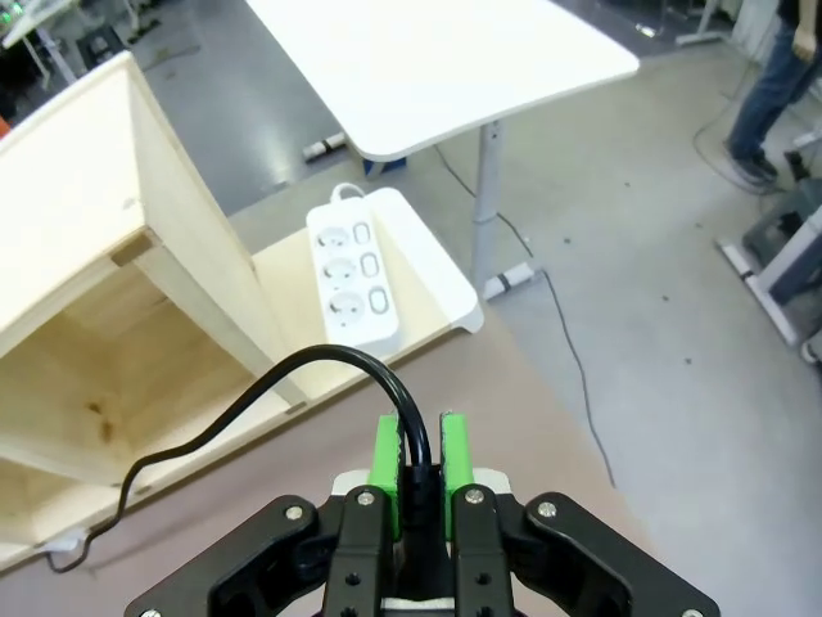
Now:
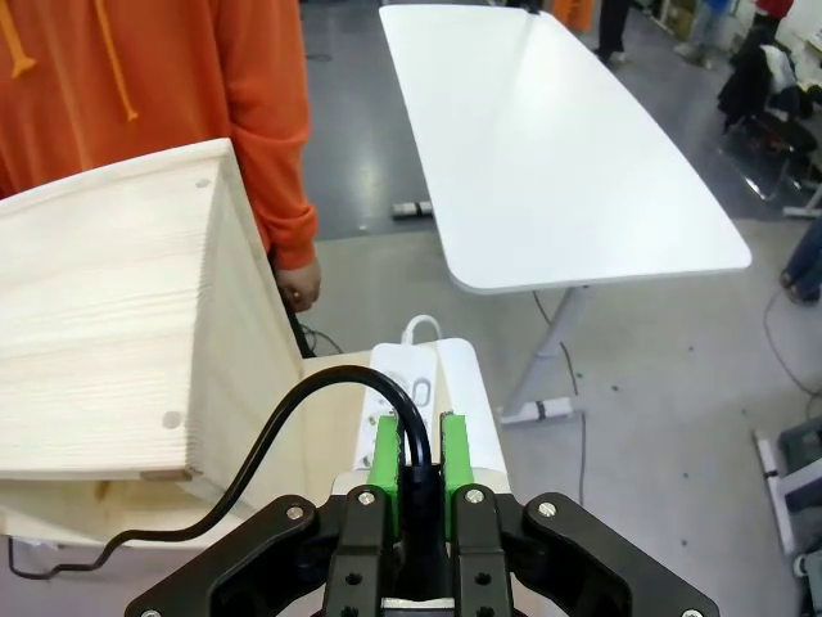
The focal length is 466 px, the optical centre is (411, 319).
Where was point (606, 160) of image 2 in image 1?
[473, 22]
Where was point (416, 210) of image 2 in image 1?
[325, 147]
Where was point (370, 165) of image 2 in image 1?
[268, 124]
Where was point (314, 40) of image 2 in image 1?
[177, 38]
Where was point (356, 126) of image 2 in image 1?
[243, 96]
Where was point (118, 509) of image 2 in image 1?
[126, 451]
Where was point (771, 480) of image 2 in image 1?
[749, 280]
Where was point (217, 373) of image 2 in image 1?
[160, 192]
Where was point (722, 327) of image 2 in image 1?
[650, 157]
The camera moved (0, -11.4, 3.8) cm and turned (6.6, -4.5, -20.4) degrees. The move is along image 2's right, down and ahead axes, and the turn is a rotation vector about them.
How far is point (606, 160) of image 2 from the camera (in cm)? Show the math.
Same point in image 1: (473, 22)
Lens distortion: too large to triangulate
Estimated depth ≈ 83.6 cm
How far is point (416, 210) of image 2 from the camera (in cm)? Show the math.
Same point in image 1: (325, 147)
Lens distortion: too large to triangulate
Estimated depth ≈ 195.0 cm
